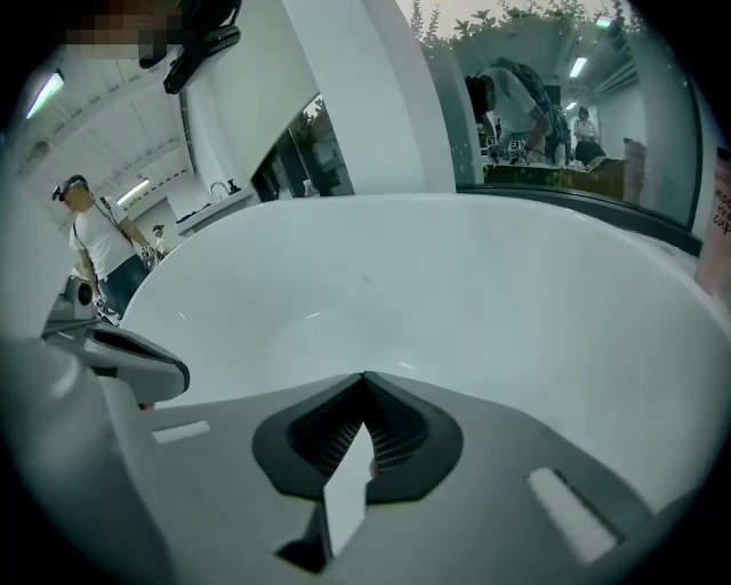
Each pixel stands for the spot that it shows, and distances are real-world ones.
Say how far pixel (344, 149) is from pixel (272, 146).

About 84.9 centimetres

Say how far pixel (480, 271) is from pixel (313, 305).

About 61.8 centimetres

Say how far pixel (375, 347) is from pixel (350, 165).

About 51.7 centimetres

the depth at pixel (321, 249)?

About 55.4 centimetres

